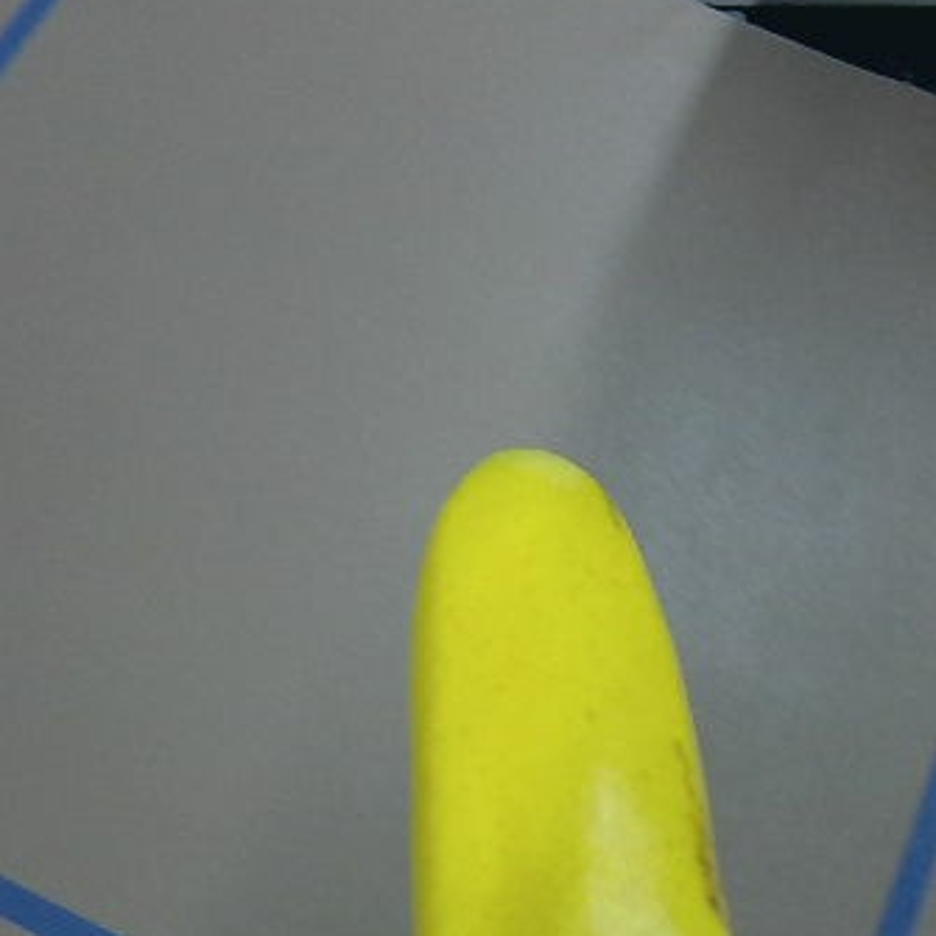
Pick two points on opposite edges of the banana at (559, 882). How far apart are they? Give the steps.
Real span: about 3.3 cm
Edge pixels: (417, 893), (715, 872)
Apparent span = sqrt((715 - 417)^2 + (893 - 872)^2) = 299 px
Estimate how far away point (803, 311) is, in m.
0.453
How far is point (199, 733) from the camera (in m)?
0.395
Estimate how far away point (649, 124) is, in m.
0.476
